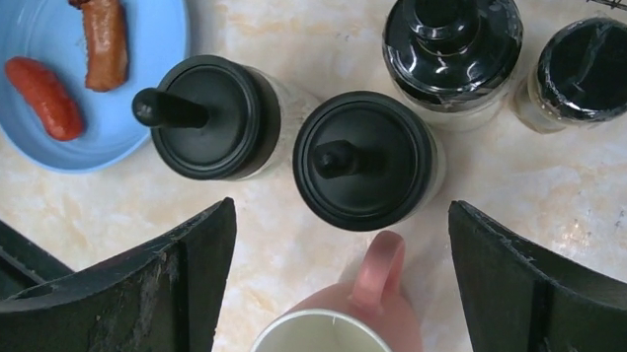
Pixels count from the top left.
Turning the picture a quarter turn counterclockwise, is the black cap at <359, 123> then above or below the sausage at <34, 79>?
above
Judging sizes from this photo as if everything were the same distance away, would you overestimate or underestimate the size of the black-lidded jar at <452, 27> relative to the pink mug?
overestimate
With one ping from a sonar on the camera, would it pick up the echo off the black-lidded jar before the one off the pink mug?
yes
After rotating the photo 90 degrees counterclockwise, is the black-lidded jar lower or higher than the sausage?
higher
